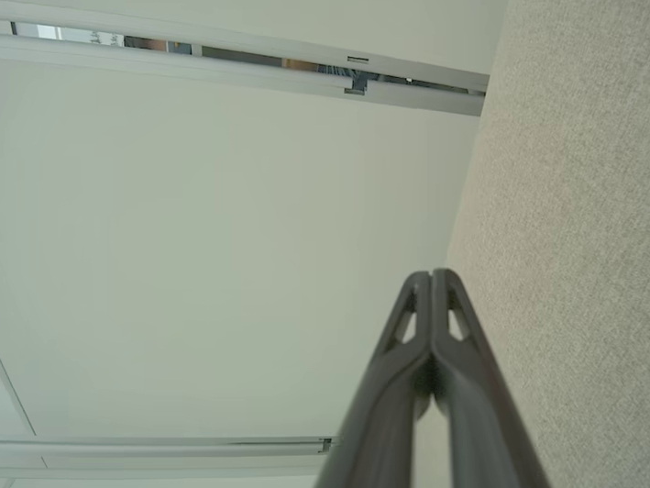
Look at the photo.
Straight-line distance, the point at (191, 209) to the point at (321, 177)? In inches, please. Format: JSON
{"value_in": 10.5}

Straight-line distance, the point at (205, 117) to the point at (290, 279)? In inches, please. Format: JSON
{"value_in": 14.8}

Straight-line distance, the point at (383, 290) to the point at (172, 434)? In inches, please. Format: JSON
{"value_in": 29.9}

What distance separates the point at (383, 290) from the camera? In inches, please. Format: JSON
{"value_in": 40.4}

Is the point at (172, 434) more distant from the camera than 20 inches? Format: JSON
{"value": true}

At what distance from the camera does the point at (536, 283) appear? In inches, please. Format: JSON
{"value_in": 10.6}

